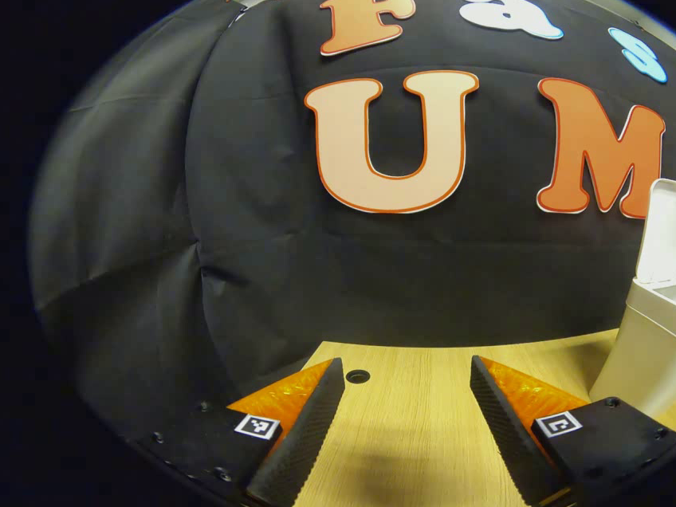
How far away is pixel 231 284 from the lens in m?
0.51

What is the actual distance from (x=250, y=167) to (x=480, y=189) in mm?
444

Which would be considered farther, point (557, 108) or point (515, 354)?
point (515, 354)

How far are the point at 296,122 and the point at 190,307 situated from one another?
0.48 metres

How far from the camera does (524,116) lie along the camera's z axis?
0.29m

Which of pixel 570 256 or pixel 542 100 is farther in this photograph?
pixel 570 256

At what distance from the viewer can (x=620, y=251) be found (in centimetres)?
28.2

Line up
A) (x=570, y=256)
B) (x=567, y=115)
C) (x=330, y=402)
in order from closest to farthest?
1. (x=330, y=402)
2. (x=567, y=115)
3. (x=570, y=256)

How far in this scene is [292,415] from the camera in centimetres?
8.7

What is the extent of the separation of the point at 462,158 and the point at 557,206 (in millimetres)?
206

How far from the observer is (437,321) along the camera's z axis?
503 mm

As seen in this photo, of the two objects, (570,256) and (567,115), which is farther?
(570,256)

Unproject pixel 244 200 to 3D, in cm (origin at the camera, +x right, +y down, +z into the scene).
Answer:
(-19.5, -11.8, 48.6)

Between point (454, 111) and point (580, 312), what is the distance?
0.56 metres

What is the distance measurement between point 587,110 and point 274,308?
80.6 centimetres

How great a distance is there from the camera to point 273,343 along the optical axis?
56.1cm

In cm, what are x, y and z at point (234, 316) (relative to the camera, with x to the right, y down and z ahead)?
(-23.4, 15.2, 51.6)

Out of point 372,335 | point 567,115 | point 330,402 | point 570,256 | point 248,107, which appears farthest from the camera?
point 372,335

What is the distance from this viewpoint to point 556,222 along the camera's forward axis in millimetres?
334

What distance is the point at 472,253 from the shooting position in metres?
0.42

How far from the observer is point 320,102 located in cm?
42.6

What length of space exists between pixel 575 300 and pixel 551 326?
0.302ft

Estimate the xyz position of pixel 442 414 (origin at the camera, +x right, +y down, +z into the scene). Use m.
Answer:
(0.163, 0.335, 0.346)
